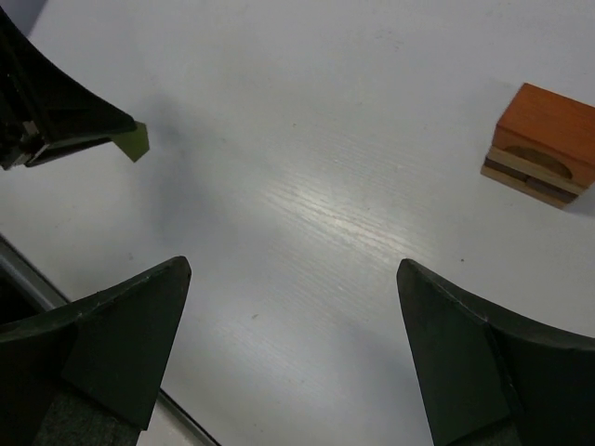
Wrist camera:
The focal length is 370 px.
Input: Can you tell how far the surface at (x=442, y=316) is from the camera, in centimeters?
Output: 10.0
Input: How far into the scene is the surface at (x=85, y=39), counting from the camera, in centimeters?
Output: 49.5
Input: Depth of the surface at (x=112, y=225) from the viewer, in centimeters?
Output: 40.7
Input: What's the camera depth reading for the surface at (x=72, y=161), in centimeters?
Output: 45.6
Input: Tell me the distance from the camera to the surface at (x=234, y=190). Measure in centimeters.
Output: 35.5
